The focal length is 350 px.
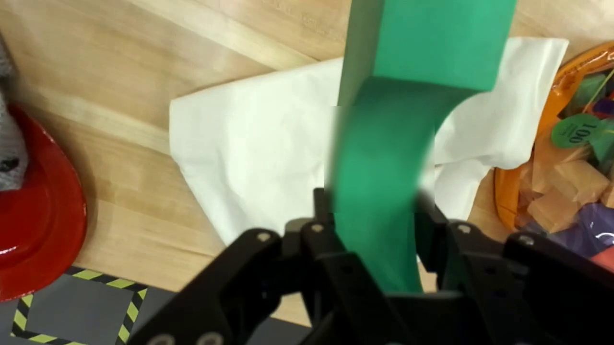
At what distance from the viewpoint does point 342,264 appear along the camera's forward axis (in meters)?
0.10

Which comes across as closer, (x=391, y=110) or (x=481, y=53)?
(x=481, y=53)

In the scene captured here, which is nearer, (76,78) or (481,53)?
(481,53)

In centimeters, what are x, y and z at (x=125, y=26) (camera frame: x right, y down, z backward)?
(-17.4, -14.1, -33.7)

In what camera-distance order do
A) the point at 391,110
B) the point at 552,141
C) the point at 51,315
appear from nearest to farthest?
the point at 391,110 → the point at 552,141 → the point at 51,315

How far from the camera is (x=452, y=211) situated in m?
0.45

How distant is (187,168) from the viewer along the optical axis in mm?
364

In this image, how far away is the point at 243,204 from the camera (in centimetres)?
37.2

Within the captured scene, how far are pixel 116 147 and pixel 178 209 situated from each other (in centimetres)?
9.5

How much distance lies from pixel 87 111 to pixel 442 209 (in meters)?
0.42

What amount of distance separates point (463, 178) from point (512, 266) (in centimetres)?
34.6

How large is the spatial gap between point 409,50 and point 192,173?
0.995 ft

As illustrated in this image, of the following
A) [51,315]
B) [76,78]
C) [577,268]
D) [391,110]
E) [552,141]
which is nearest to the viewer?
[577,268]

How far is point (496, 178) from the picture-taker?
0.45 metres

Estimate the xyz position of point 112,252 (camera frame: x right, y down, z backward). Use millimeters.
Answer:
(-235, 96, -423)

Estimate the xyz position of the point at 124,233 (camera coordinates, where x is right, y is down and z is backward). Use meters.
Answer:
(-0.216, 0.071, -0.416)

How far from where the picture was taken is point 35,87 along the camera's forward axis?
0.34 m

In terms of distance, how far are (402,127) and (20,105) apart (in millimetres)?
386

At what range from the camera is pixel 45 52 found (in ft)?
1.10

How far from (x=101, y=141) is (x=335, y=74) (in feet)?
0.83

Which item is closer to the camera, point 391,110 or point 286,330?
point 391,110

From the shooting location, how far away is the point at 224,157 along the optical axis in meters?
0.36

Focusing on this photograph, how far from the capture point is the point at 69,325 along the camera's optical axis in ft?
5.41
